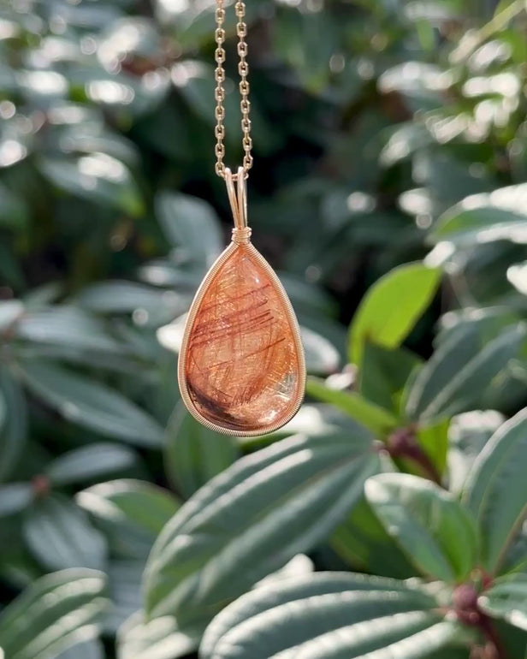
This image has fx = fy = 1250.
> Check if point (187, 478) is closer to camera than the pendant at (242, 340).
nope
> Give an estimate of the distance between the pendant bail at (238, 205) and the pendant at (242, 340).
0.8in
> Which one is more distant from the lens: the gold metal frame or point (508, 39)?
point (508, 39)
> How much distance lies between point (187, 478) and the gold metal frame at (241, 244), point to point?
2.0in
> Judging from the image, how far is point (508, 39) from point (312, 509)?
4.4in
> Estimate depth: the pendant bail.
6.7in
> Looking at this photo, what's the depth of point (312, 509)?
7.1in
